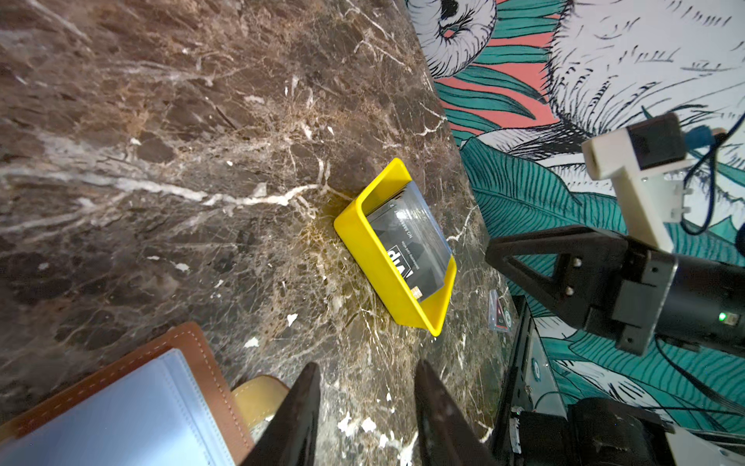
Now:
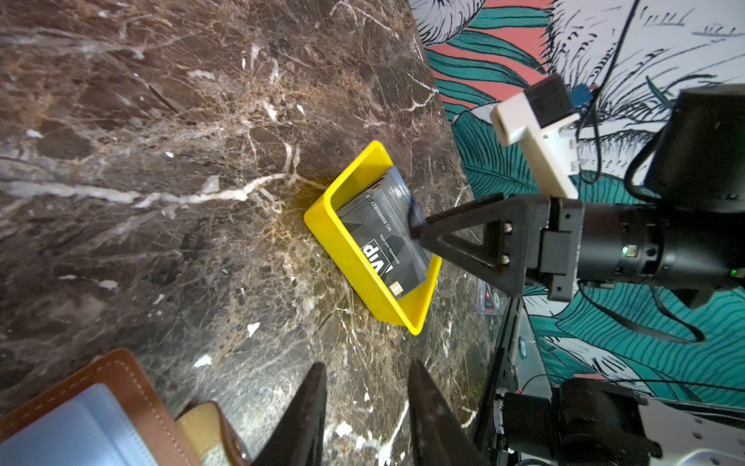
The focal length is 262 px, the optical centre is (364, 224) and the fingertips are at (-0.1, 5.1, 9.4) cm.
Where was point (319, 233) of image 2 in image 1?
[347, 237]
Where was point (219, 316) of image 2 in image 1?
[265, 304]
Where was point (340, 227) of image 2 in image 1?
[369, 230]
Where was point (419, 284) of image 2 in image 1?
[437, 290]
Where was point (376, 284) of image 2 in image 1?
[400, 285]
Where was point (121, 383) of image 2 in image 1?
[191, 351]
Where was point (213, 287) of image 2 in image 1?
[261, 278]
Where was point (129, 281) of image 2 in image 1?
[197, 266]
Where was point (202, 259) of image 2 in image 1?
[252, 253]
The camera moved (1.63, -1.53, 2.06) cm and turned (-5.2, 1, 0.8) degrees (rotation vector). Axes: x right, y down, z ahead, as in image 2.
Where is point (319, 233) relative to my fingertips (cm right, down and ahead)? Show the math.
Same point in image 1: (347, 237)
Lens distortion: small
Without the rotation = (347, 237) rotated by (5.2, -1, -0.8) degrees = (342, 213)
Shift in x = 342 − 319 = 23 px
Pixels from centre = 342 − 364 = -22 px
Depth = (focal length × move right − pixels from centre × move ahead) ÷ shift = (262 × 1.63 − (-22) × 2.06) ÷ 23 = (427.06 − (-45.32)) ÷ 23 = 472.38 ÷ 23 = 20.5 cm
Right of the camera = (x − centre x) × depth ÷ focal length = (319 − 364) × 20.5 ÷ 262 = -3.5 cm
Down from the camera = (y − centre y) × depth ÷ focal length = (233 − 224) × 20.5 ÷ 262 = 0.7 cm
From the fingertips = (right, down, depth) − fingertips = (-3.5, 0.7, 20.5) − (-0.1, 5.1, 9.4) = (-3.4, -4.4, 11.1) cm
Between the fingers? no
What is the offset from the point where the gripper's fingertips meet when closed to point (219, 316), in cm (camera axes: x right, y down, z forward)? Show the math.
Same point in image 1: (265, 304)
Lens distortion: small
Without the rotation = (265, 304) rotated by (5.2, -1, -0.8) degrees = (263, 280)
Shift in x = 263 − 219 = 44 px
Pixels from centre = 263 − 364 = -101 px
Depth = (focal length × move right − pixels from centre × move ahead) ÷ shift = (262 × 1.63 − (-101) × 2.06) ÷ 44 = (427.06 − (-208.06)) ÷ 44 = 635.12 ÷ 44 = 14.4 cm
Right of the camera ≈ -8.0 cm
Down from the camera ≈ 4.7 cm
From the fingertips = (right, down, depth) − fingertips = (-8.0, 4.7, 14.4) − (-0.1, 5.1, 9.4) = (-7.9, -0.4, 5.0) cm
Between the fingers? no
